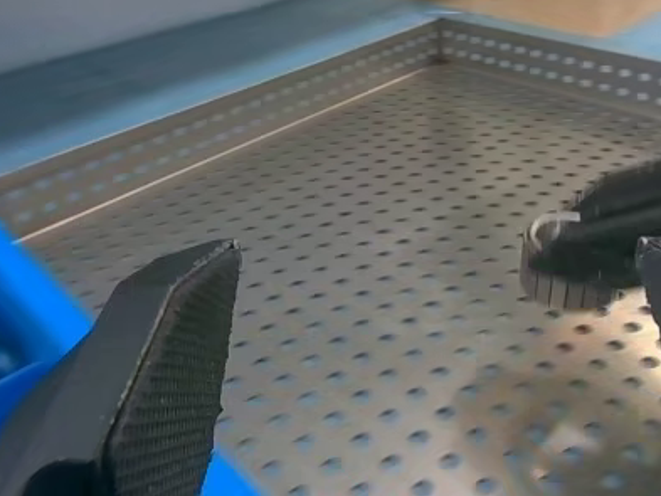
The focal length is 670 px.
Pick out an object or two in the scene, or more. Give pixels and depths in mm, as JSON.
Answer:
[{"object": "roller", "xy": [540, 274], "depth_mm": 256}]

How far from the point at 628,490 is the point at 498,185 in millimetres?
214

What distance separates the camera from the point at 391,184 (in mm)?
408

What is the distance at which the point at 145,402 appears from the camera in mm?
71

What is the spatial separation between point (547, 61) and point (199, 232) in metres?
0.31

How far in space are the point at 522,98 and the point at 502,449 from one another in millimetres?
346

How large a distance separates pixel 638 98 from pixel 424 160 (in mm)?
176

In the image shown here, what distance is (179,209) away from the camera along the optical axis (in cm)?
40.6

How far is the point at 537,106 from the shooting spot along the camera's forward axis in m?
0.49

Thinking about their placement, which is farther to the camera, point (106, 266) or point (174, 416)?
point (106, 266)

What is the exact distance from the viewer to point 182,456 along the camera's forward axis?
8.1cm

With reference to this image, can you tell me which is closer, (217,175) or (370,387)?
(370,387)

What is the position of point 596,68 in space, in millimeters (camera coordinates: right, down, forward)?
(203, -138, 481)

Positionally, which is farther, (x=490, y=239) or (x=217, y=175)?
(x=217, y=175)

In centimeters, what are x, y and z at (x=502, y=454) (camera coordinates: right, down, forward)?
(6.1, 7.3, 23.3)

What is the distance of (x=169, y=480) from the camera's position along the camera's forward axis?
0.08 m

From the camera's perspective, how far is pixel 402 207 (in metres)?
0.38

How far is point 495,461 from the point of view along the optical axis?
9.06 inches
